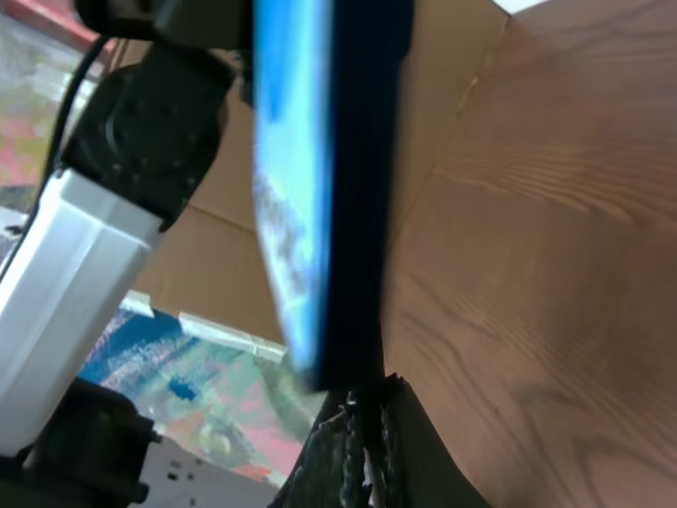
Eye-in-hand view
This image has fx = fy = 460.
Compute the norm of the vector from the spot at pixel 476,335 to the spot at pixel 614,182. Answer in m. Answer: roughly 0.252 m
Distance of the spot at pixel 19,340 from the lens, in m? Answer: roughly 0.245 m
What depth does the camera see the spot at pixel 247,422 at, in m? Answer: roughly 1.033 m
Depth to the spot at pixel 656,215, please. Answer in m. Answer: roughly 0.429 m
How far is it from the spot at pixel 247,422 over to the spot at pixel 19,340, in m? Answer: roughly 0.855 m
How far away does the spot at pixel 45,23 sit from the point where this was shot, in m? Answer: roughly 0.775 m
If I drew a straight line from the spot at pixel 38,409 to the spot at pixel 45,23, how long would it be, in m? Answer: roughly 0.760 m
In this photo, does the spot at pixel 476,335 lie less than 1 m from the point the shot was taken from? Answer: yes
